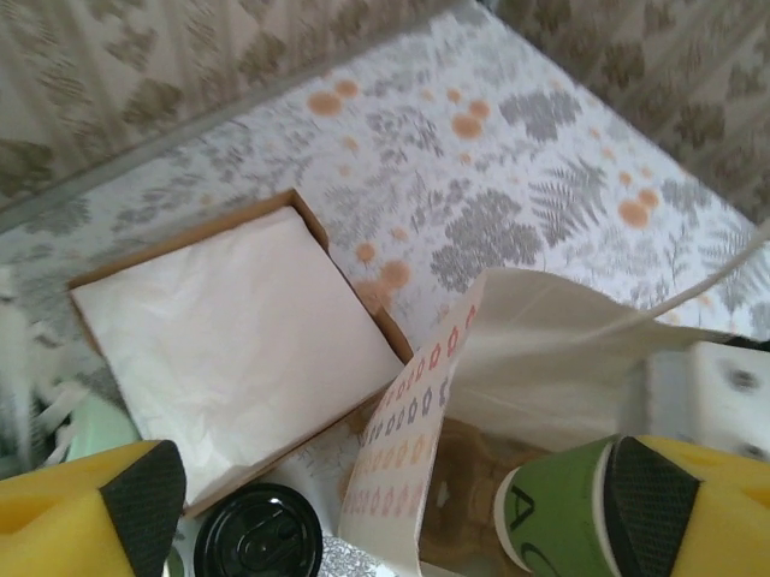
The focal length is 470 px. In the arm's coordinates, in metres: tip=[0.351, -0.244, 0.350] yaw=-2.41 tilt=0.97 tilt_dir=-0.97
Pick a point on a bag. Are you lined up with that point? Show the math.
Bag: at (415, 421)
Going straight down, the gripper lands at: (322, 525)
Gap right in the picture ≈ 0.031 m
Gap up in the picture ≈ 0.036 m
Picture right, in the arm's axes = (cos(yaw), sin(yaw)) = (cos(-2.41), sin(-2.41)) = (-0.744, -0.668)
Picture up, in the arm's axes = (-sin(yaw), cos(yaw)) = (0.668, -0.744)
Move = gap right · picture right + gap up · picture up = 0.031 · (-0.744, -0.668) + 0.036 · (0.668, -0.744) = (0.001, -0.047) m
Target = tip + move = (0.351, -0.244) + (0.001, -0.047) = (0.352, -0.291) m
Distance to move = √(0.001² + (-0.047)²) = 0.047 m
Lined up (within 0.02 m)? 0.047 ≥ 0.02, so no
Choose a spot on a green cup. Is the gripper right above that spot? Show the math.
Green cup: at (554, 511)
Going straight down, the gripper lands at: (322, 525)
Gap right in the picture ≈ 0.098 m
Gap up in the picture ≈ -0.001 m
Picture right, in the arm's axes = (cos(yaw), sin(yaw)) = (cos(-2.41), sin(-2.41)) = (-0.744, -0.668)
Picture up, in the arm's axes = (-sin(yaw), cos(yaw)) = (0.668, -0.744)
Move = gap right · picture right + gap up · picture up = 0.098 · (-0.744, -0.668) + (-0.001) · (0.668, -0.744) = (-0.074, -0.065) m
Target = tip + move = (0.351, -0.244) + (-0.074, -0.065) = (0.277, -0.309) m
Distance to move = √((-0.074)² + (-0.065)²) = 0.098 m
Lined up (within 0.02 m)? 0.098 ≥ 0.02, so no
